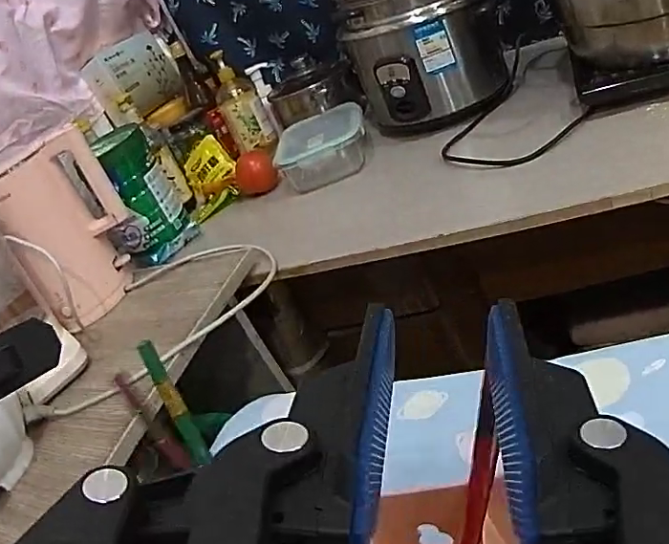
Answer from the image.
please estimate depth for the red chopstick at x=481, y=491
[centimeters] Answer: About 22.7 cm.
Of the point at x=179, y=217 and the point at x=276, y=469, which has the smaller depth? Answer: The point at x=276, y=469.
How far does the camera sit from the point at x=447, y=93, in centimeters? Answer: About 86.5 cm.
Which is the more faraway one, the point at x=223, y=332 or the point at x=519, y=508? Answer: The point at x=223, y=332.
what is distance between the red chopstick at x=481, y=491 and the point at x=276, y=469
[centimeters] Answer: About 17.6 cm.
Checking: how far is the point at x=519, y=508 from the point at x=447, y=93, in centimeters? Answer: About 85.9 cm.
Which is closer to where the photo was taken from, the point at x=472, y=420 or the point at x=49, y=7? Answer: The point at x=472, y=420.
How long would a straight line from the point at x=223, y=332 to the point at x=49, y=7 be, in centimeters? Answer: About 71.2 cm.
